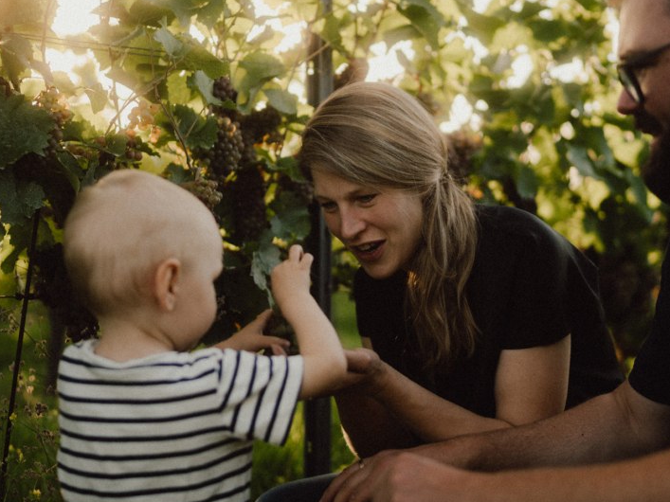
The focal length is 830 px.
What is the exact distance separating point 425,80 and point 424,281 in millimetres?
1452

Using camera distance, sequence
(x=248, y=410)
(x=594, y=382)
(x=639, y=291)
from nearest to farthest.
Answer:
(x=248, y=410) < (x=594, y=382) < (x=639, y=291)

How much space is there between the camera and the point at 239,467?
169 centimetres

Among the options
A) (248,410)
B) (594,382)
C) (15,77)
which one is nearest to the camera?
(248,410)

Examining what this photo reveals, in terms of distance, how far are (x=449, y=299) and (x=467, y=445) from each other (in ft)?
1.74

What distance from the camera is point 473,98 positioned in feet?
12.1

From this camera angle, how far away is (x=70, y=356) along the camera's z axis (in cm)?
168

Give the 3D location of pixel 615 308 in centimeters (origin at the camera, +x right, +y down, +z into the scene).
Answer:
(169, 35, 500)

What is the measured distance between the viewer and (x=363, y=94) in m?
2.46

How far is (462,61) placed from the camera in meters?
3.65

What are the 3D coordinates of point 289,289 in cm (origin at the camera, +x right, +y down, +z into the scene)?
(-10, 9, 185)

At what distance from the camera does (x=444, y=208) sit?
2461mm

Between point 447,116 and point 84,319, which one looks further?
point 447,116

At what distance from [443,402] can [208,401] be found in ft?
2.86

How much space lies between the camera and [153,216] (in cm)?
160

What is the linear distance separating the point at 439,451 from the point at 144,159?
1.15m

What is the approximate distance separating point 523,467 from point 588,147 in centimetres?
242

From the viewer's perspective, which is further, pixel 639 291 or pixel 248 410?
pixel 639 291

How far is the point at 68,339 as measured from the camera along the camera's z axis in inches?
94.2

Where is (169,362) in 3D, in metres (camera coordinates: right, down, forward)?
(-0.31, 0.21, 1.58)

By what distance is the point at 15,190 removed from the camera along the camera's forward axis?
193cm

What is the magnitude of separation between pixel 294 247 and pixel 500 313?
0.69 m

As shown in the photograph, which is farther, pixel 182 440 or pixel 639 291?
pixel 639 291
